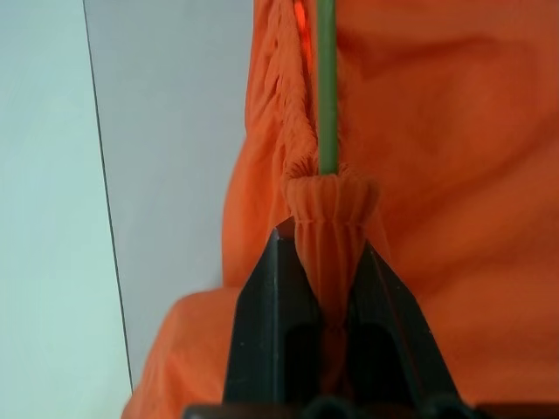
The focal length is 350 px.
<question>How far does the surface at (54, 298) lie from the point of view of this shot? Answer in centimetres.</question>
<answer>31.6 cm.</answer>
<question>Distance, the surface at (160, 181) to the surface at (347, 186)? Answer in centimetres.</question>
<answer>25.4 cm.</answer>
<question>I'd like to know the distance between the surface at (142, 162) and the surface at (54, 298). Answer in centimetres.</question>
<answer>15.3 cm.</answer>
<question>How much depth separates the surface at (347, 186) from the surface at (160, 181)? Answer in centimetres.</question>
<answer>22.8 cm.</answer>
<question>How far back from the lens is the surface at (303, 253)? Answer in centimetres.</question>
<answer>6.6 cm.</answer>
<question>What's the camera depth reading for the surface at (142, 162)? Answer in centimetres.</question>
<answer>30.1 cm.</answer>
